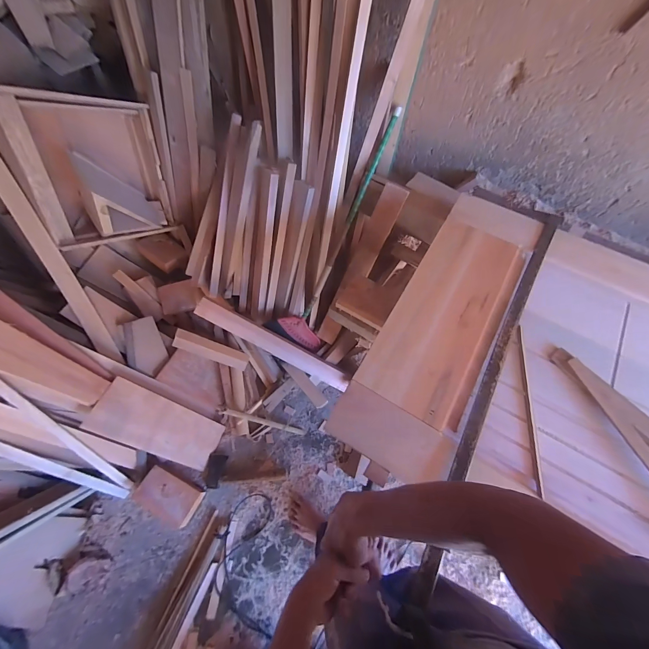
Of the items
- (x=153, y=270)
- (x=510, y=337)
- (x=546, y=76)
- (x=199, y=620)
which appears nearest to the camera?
(x=510, y=337)

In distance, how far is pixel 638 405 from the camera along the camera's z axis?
0.60 m

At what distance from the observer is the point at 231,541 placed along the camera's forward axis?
105.1 centimetres

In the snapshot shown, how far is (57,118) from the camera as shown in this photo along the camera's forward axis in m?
0.95

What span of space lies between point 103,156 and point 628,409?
1.80 metres

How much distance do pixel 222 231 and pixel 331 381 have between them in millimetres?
754

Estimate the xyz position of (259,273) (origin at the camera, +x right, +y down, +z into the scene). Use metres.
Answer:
(-0.261, -0.205, 1.160)

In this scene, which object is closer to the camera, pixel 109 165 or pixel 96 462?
pixel 96 462

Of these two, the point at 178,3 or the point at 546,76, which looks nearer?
the point at 546,76

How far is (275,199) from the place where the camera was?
3.229 ft

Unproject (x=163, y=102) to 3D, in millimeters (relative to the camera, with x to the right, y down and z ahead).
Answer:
(-576, -793, 1033)

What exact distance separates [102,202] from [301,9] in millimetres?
844

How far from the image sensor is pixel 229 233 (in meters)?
1.14

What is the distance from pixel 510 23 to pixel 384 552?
1611mm

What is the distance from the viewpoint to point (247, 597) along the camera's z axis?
990 millimetres

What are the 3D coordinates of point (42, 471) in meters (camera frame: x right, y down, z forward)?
(-0.906, 0.472, 0.931)

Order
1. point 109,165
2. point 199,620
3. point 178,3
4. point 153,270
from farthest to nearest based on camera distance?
point 153,270 → point 109,165 → point 199,620 → point 178,3

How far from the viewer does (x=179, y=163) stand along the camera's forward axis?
116.7 cm

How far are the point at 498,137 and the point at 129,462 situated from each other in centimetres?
168.0

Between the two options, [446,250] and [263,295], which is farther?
[263,295]

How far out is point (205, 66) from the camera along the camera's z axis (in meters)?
0.97

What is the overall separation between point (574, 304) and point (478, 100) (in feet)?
2.11

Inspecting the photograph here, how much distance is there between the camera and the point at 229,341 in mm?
1275
